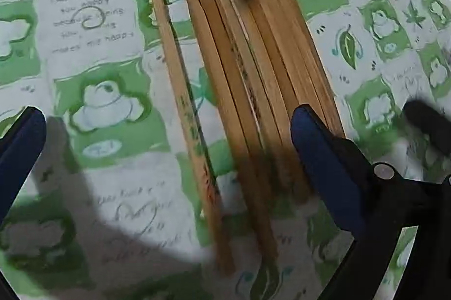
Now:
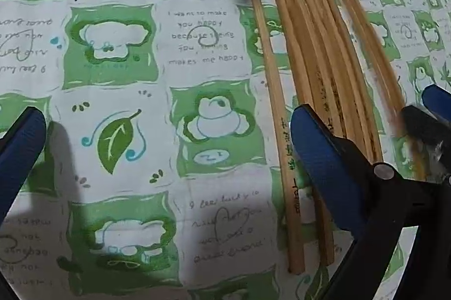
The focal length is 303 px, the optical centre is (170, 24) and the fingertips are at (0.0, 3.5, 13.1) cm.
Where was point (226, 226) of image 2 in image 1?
[132, 223]
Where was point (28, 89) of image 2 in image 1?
out of view
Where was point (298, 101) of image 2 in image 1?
[207, 73]
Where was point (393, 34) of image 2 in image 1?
out of view
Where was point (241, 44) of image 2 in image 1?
[131, 19]
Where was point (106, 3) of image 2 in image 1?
out of view
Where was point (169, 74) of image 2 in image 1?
[52, 65]
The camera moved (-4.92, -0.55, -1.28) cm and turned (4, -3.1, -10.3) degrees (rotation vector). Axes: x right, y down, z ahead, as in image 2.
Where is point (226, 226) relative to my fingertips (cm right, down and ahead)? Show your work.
In image 1: (132, 223)
Lens distortion: too large to triangulate
Depth by eye ≈ 10.8 cm
Right of the camera ≈ 2.4 cm
Down from the camera ≈ 8.8 cm
From the fingertips = (right, down, depth) - fingertips = (2.4, 8.8, 10.8) - (0.0, 3.5, 13.1) = (2.4, 5.3, -2.3) cm
Between the fingers? no
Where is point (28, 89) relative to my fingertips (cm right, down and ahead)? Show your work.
In image 1: out of view, so can't triangulate
Depth by eye ≈ 12.3 cm
Right of the camera ≈ -6.3 cm
Down from the camera ≈ 2.9 cm
From the fingertips = (right, down, depth) - fingertips = (-6.3, 2.9, 12.3) - (0.0, 3.5, 13.1) = (-6.3, -0.6, -0.8) cm
Between the fingers? no
